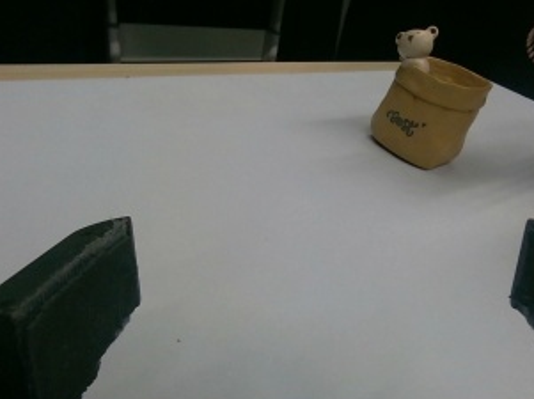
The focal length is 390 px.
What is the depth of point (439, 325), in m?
0.198
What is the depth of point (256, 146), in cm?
31.6
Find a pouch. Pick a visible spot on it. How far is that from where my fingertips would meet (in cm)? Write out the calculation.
Where the fingertips would meet: at (325, 227), depth ~ 11.2 cm
Pouch: at (430, 110), depth ~ 31.2 cm
Forward = object depth - fingertip depth = 31.2 - 11.2 = 20.0 cm
Right of the fingertips ~ 10.4 cm
Down from the fingertips ~ -8.3 cm
Straight-line distance = sqrt(forward**2 + right**2 + down**2) = sqrt(20.0**2 + 10.4**2 + (-8.3)**2) = 24.0 cm
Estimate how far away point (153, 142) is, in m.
0.288
